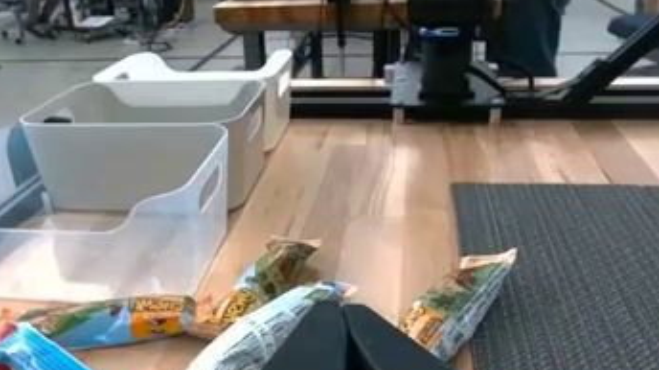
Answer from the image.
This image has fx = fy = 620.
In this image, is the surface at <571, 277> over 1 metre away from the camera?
No
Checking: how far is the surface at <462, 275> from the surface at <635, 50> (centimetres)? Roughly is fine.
Roughly 42 centimetres in a straight line.
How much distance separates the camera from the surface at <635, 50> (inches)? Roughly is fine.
Close to 27 inches.
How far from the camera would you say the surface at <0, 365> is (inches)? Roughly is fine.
The depth is 12 inches.
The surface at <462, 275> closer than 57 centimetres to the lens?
Yes
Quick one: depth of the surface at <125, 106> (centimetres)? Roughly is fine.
Its depth is about 64 centimetres.
